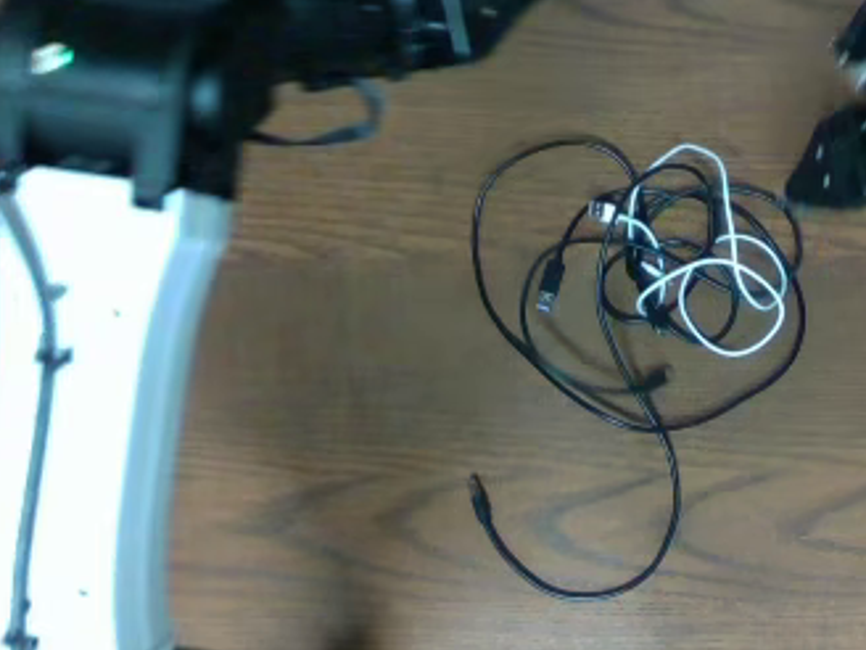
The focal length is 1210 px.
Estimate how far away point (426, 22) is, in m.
0.50
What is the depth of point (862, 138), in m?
0.80
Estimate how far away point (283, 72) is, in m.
0.48
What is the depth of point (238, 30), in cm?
41.5
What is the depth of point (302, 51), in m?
0.48
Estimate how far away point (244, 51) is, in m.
0.41
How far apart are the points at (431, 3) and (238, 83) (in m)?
0.11
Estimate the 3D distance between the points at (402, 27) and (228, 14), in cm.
9.6
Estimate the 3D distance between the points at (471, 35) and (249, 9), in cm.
9.1
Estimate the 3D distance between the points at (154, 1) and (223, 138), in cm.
6.4
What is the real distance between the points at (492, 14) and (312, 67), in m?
0.10
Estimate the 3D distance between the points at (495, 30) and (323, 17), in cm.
9.4
